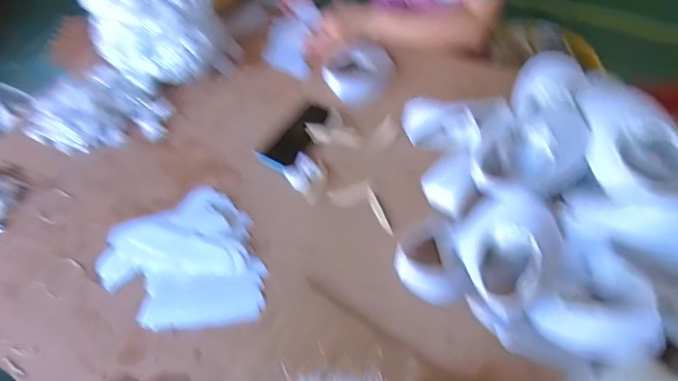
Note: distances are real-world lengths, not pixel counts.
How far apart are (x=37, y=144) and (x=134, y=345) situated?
1.421 feet

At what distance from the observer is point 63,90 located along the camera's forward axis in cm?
81.5

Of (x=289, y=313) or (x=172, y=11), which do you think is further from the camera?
(x=172, y=11)

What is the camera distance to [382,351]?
599 millimetres

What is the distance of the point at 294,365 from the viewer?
1.929 ft

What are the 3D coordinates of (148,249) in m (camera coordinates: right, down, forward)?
(-0.284, 0.087, 0.680)

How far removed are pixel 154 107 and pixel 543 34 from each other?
1.374 metres

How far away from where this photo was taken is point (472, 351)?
1.953ft

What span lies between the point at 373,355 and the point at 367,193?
0.833 ft

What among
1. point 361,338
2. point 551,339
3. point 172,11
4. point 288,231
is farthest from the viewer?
point 172,11

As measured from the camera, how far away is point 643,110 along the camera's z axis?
580mm

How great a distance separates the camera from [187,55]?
32.00 inches

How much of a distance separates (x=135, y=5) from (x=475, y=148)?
628mm

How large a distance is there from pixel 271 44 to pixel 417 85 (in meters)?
0.327

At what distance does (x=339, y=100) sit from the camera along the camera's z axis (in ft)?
2.719

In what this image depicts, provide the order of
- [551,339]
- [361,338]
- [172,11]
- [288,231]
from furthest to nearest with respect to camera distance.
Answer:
1. [172,11]
2. [288,231]
3. [361,338]
4. [551,339]

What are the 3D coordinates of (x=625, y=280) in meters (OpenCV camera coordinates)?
(0.330, 0.103, 0.527)

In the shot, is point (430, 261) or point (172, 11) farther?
point (172, 11)

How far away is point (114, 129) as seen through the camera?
81.0cm

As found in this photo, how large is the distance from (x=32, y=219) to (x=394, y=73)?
67.1 cm

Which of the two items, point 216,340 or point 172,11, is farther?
point 172,11

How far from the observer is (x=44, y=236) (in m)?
0.721

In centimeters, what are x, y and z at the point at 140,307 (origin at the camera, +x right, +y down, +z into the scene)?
(-27.9, 16.5, 64.5)
